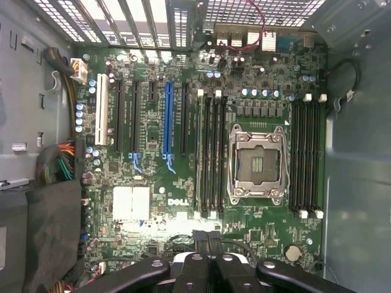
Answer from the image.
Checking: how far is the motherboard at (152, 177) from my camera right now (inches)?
It's about 12.1 inches away.
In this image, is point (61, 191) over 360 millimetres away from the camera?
nope
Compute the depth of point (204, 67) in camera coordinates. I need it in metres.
Approximately 0.312 metres.
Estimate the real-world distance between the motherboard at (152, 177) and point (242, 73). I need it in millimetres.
roughly 178 millimetres
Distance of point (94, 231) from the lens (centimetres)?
Roughly 30.4 centimetres.
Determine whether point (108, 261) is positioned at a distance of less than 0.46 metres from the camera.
yep
